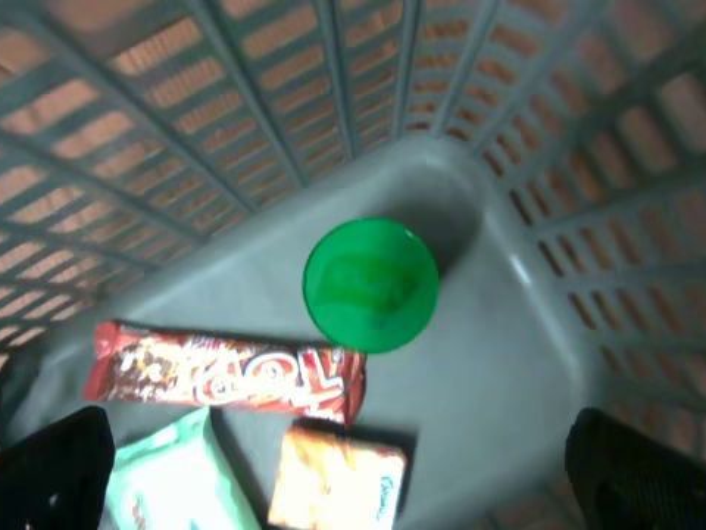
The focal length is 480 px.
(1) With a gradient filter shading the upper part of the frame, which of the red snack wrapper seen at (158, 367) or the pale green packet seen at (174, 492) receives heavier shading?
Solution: The red snack wrapper
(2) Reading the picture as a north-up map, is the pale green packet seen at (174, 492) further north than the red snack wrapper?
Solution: No
